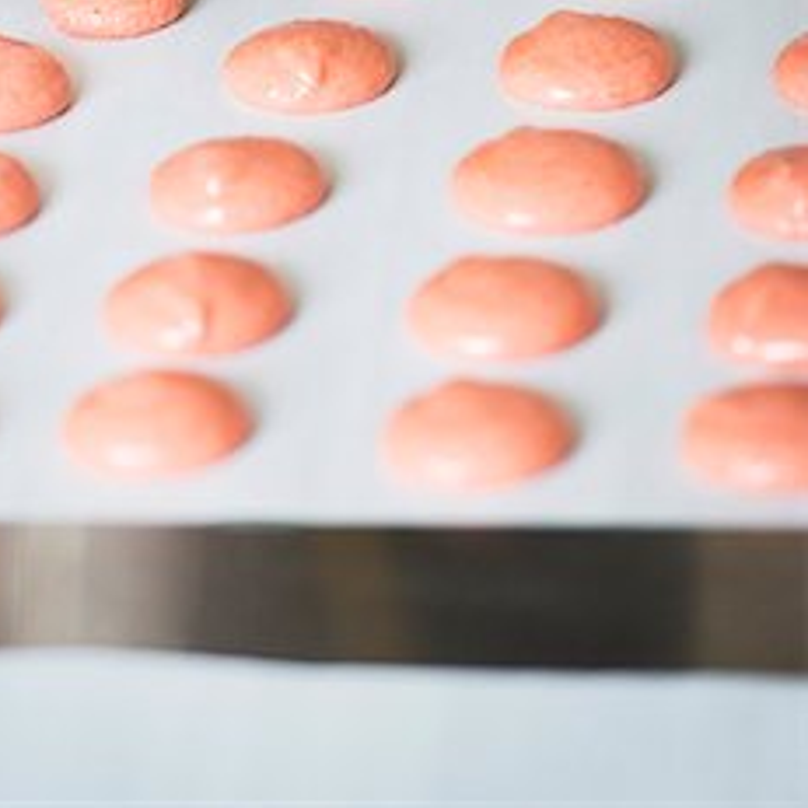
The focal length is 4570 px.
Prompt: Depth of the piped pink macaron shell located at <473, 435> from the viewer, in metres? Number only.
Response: 0.875

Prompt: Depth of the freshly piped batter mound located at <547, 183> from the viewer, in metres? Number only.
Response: 0.958

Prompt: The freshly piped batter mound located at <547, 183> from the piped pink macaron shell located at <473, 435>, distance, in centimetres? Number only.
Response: 9.6

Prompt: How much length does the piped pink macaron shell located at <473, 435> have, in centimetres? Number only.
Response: 3.6

